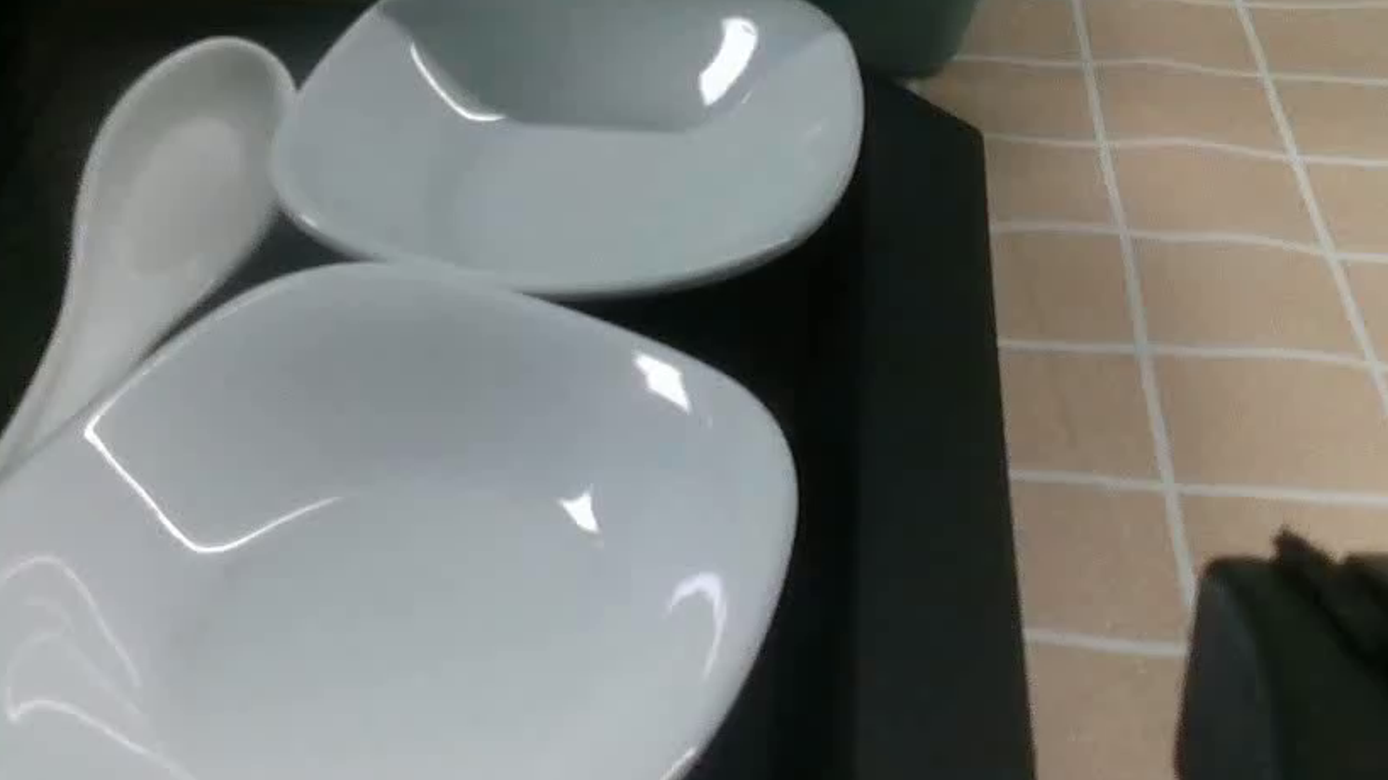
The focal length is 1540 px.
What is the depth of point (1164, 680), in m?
0.271
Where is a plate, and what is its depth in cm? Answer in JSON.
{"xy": [572, 134], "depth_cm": 38.5}
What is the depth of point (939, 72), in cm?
42.8
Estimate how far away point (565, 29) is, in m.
0.392
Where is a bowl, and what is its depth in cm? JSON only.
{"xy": [347, 606], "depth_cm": 27.0}
